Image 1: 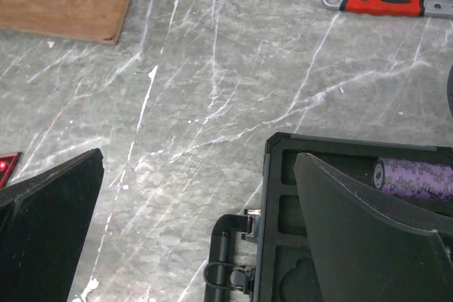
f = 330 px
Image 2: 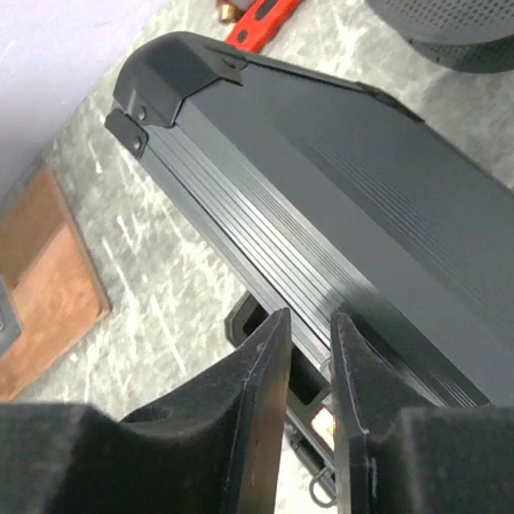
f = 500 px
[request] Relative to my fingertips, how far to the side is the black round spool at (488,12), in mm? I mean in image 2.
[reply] I'd say 107 mm right.
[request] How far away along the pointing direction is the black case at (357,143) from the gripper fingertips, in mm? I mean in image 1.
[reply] 134 mm in the pointing direction.
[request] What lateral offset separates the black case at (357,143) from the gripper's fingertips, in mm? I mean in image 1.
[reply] Roughly 169 mm right for the black case at (357,143).
